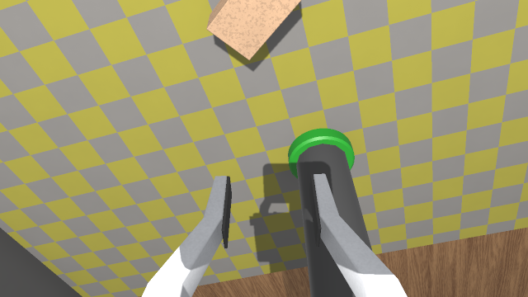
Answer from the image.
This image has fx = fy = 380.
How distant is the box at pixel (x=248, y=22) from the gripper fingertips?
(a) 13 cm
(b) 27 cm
b
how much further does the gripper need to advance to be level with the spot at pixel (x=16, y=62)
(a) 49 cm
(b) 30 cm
b
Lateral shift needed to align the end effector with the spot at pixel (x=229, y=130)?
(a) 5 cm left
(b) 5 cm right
a
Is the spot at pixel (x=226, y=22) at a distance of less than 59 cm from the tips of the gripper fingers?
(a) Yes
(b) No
a
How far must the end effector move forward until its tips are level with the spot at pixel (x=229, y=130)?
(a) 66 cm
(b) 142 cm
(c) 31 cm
c
